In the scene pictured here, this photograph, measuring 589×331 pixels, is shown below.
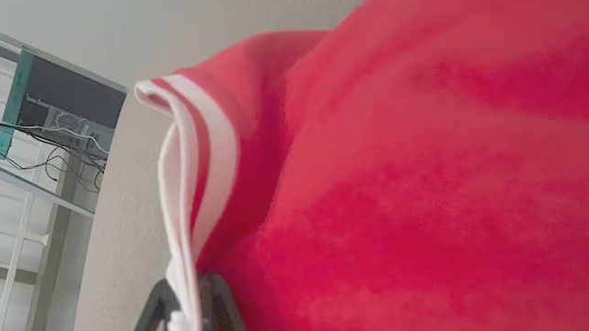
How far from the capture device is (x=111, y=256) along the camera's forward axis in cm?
42.2

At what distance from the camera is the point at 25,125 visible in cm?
120.1

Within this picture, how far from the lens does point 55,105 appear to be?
1225mm

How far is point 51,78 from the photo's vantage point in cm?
118.4

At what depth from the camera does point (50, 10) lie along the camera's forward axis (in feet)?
2.624

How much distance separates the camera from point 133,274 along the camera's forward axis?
1.128 ft

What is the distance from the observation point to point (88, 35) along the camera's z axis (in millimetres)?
859

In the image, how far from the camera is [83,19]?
82.5 centimetres

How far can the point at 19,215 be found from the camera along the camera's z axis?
221.6cm

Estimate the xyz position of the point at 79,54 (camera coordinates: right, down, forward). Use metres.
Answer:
(-0.447, -0.241, 0.900)
